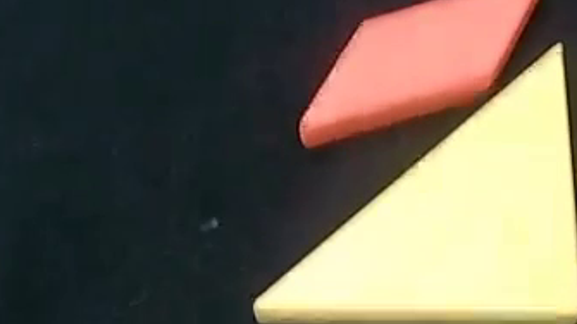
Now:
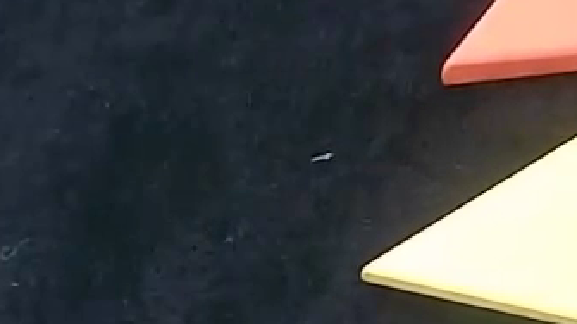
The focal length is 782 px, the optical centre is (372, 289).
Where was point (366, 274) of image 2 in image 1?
[258, 309]
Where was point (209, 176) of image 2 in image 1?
[108, 253]
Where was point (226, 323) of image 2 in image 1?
out of view
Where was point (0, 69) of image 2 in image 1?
out of view
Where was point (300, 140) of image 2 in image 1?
[184, 208]
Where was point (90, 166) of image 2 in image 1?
[1, 264]
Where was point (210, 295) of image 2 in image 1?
out of view
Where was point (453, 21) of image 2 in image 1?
[302, 87]
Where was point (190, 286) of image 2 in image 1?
out of view
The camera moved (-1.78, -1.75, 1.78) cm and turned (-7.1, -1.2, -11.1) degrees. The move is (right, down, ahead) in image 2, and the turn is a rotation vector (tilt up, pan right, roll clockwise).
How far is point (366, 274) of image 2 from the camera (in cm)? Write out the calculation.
Match in image 1: (258, 309)
Lens distortion: small
Without the rotation = (258, 309) rotated by (7.1, 1.2, 11.1) degrees = (282, 192)
Parallax in x = 282 - 366 = -84 px
Pixels from centre = 282 - 372 = -90 px
Depth = (focal length * move right - pixels from centre * move ahead) / parallax = (782 * (-1.78) - (-90) * 1.78) / (-84) = (-1391.96 - (-160.2)) / (-84) = -1231.76 / (-84) = 14.7 cm
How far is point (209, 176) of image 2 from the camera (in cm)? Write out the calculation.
Match in image 1: (108, 253)
Lens distortion: small
Without the rotation = (108, 253) rotated by (7.1, 1.2, 11.1) degrees = (143, 107)
Parallax in y = 107 - 176 = -69 px
Pixels from centre = 107 - 289 = -182 px
Depth = (focal length * move down - pixels from centre * move ahead) / parallax = (782 * (-1.75) - (-182) * 1.78) / (-69) = (-1368.5 - (-323.96)) / (-69) = -1044.54 / (-69) = 15.1 cm
